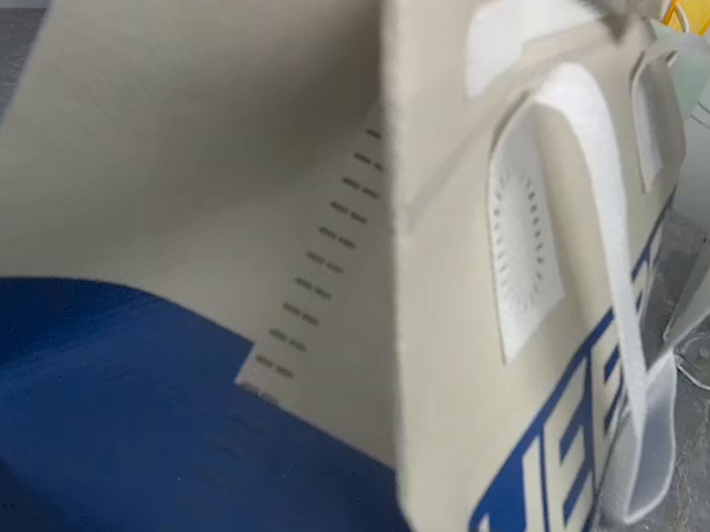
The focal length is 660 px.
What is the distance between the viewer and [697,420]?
42.4cm

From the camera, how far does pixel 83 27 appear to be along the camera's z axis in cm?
7.9

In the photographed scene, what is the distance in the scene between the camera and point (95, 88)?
0.084 metres

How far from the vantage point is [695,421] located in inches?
16.60

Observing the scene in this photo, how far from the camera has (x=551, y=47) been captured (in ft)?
0.350

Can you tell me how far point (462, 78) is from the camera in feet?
0.250

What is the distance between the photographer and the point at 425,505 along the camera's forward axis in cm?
7.1

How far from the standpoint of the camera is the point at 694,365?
46.0cm
